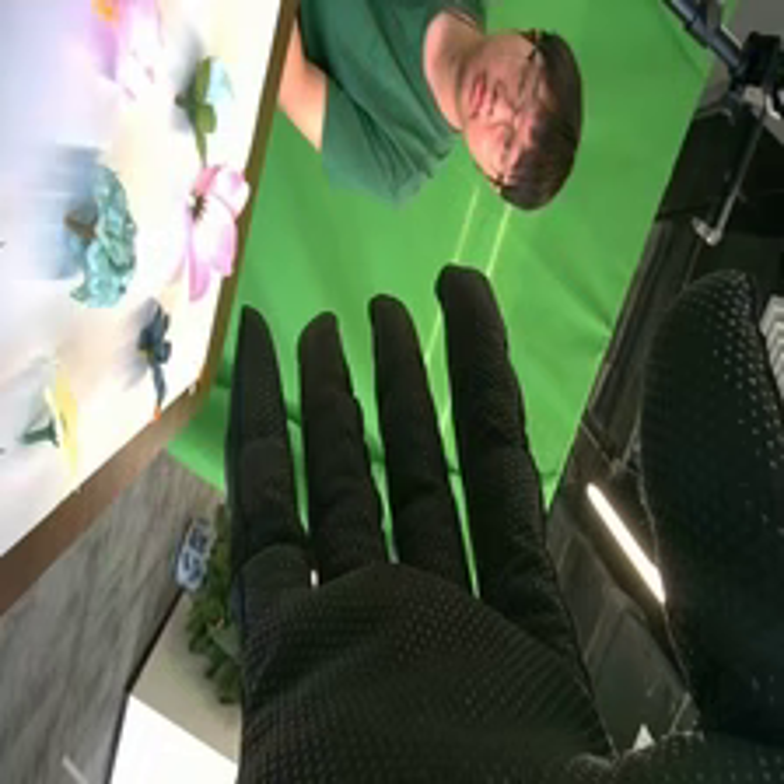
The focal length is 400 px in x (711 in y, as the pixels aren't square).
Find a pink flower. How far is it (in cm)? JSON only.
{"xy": [218, 194], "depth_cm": 34.0}
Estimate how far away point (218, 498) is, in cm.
295.3
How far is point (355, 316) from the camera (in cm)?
138.5
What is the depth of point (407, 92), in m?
0.79
